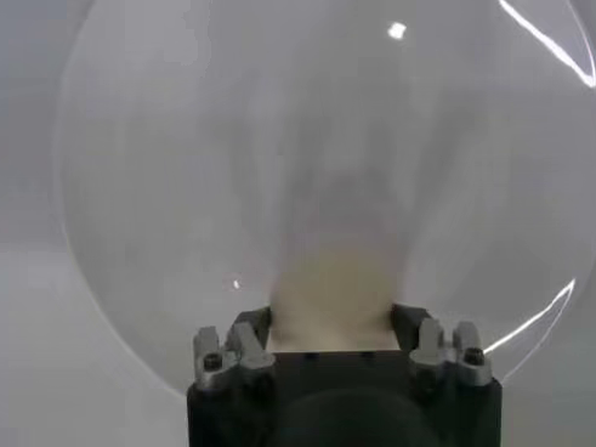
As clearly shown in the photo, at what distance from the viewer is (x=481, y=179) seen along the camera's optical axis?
0.829 feet

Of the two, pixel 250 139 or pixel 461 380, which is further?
pixel 250 139

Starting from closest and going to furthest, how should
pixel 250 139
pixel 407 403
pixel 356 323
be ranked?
pixel 407 403, pixel 356 323, pixel 250 139

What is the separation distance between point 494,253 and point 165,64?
0.23 m

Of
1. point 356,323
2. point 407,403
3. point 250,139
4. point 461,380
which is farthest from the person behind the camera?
point 250,139

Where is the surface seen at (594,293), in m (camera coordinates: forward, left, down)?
(0.256, -0.200, 0.047)

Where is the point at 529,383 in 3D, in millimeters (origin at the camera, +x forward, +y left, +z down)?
(259, -157, 108)

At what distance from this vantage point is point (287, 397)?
13.8 centimetres

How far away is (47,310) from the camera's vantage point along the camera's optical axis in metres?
0.26

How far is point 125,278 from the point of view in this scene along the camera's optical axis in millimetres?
251

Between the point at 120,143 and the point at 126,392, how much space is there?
0.16m

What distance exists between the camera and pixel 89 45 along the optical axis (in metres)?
0.23

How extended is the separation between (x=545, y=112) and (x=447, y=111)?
6.2 cm

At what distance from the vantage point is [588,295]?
256 millimetres

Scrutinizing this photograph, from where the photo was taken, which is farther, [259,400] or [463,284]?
[463,284]

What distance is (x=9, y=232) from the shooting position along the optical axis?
0.26m

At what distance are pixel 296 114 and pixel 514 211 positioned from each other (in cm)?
15.3

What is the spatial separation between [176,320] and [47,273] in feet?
0.28

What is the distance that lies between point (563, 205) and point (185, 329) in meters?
0.26

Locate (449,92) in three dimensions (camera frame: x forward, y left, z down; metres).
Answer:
(0.248, -0.096, -0.082)

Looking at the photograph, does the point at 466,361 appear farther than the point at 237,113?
No

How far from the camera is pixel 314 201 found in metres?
0.25

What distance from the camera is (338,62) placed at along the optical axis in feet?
0.81
